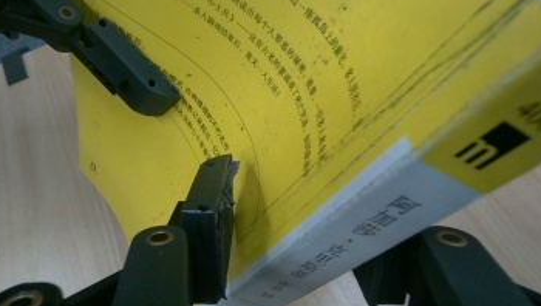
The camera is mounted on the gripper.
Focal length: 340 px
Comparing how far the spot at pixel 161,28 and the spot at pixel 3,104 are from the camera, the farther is the spot at pixel 3,104.
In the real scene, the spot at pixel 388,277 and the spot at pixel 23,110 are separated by 35.5 centimetres, point to point.
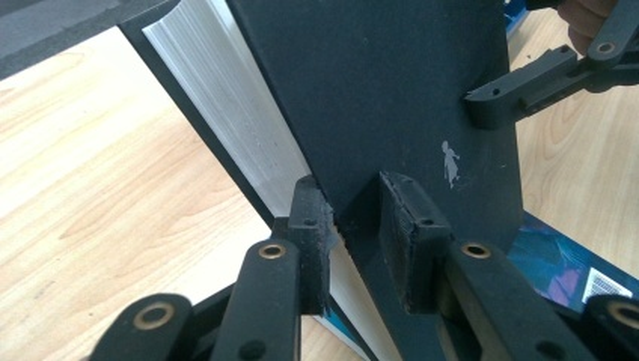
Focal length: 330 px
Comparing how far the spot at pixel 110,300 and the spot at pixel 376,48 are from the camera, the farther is the spot at pixel 110,300.
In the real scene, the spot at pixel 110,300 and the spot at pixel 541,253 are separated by 31.9 centimetres, point to point.
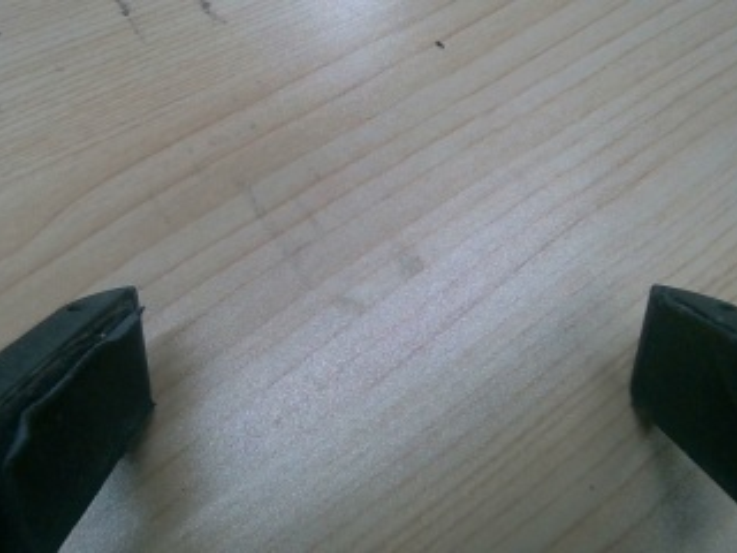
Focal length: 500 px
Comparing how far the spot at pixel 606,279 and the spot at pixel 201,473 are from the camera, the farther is the spot at pixel 606,279.
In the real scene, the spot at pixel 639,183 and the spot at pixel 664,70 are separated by 4.1 centimetres, point to point.
